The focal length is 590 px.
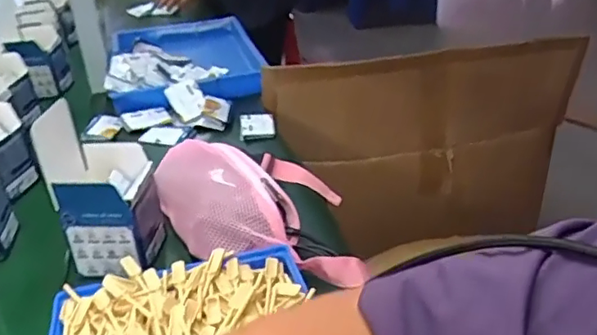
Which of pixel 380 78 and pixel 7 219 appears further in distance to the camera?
pixel 380 78

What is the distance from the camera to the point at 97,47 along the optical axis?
1066mm

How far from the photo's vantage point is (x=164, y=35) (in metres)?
1.332

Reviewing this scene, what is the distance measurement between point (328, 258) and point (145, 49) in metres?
0.670

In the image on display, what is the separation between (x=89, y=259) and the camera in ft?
2.082

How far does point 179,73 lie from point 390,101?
0.390m

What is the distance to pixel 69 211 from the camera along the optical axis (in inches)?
23.78

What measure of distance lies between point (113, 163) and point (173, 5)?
3.371ft

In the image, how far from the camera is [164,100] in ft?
3.252

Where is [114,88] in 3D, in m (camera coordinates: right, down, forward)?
(-0.317, -0.136, 1.008)

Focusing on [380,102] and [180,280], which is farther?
[380,102]

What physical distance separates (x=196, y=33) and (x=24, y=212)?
63.3 cm

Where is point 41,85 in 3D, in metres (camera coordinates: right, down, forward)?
(-0.508, -0.162, 1.158)

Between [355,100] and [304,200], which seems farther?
[355,100]

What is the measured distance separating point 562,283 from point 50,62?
1093 mm

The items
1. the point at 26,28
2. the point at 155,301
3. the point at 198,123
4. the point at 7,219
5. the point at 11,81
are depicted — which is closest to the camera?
the point at 155,301

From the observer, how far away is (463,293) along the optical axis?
26.0 centimetres

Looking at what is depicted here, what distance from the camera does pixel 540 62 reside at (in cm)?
105.7

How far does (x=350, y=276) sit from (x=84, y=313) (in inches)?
10.13

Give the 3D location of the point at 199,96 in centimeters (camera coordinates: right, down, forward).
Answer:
(-16.7, -11.9, 98.4)

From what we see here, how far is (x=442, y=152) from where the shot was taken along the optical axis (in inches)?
43.41

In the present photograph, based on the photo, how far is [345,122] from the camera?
1149 millimetres

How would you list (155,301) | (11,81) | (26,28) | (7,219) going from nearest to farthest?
1. (155,301)
2. (7,219)
3. (11,81)
4. (26,28)
